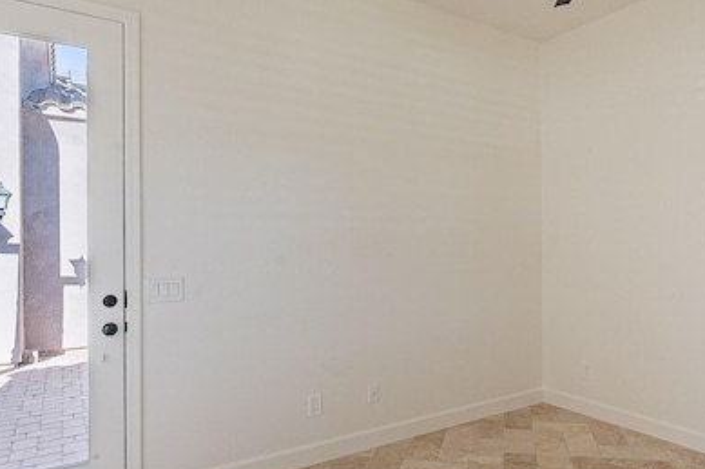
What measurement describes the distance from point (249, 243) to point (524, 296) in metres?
2.36

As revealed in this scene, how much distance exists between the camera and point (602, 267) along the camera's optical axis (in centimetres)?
401

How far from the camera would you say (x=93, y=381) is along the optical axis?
2.93 meters

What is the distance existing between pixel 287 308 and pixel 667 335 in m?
2.58

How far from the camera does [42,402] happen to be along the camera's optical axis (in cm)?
281

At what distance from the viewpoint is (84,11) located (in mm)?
2922

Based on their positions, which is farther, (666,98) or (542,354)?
(542,354)

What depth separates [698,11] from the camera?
335 centimetres

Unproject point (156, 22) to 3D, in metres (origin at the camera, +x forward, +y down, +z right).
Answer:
(3.09, -1.12, -1.02)

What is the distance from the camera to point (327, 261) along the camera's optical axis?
357 centimetres

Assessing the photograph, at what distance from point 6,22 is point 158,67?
649mm

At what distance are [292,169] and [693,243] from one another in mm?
2661

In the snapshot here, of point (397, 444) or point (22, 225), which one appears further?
point (397, 444)

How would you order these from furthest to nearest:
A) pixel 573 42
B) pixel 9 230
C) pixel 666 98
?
pixel 573 42 → pixel 666 98 → pixel 9 230

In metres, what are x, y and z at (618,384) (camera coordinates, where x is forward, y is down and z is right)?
(3.87, 1.13, 2.00)

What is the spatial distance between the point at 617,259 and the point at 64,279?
3.52m

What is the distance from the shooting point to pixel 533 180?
450cm

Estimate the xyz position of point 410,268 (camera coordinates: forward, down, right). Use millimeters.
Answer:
(3886, 247, 427)

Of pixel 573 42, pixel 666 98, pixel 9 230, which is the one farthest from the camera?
pixel 573 42

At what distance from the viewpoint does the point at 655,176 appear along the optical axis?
11.9 ft

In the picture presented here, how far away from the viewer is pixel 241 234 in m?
3.31

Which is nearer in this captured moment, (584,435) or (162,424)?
(162,424)

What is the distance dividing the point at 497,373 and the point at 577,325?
755 millimetres
